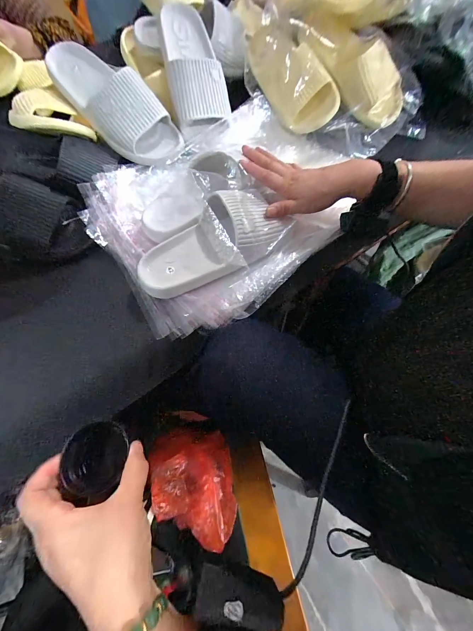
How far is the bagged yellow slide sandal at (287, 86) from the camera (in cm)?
49.9
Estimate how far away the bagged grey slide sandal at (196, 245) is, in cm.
37.3
